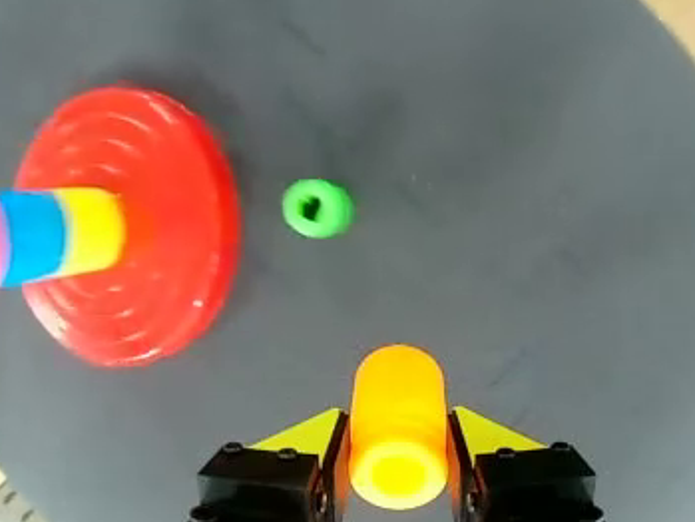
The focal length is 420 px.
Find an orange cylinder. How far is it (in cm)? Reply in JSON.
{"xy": [399, 469], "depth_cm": 9.7}
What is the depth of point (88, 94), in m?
0.183
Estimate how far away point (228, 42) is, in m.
0.207
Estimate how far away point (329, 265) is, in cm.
23.1
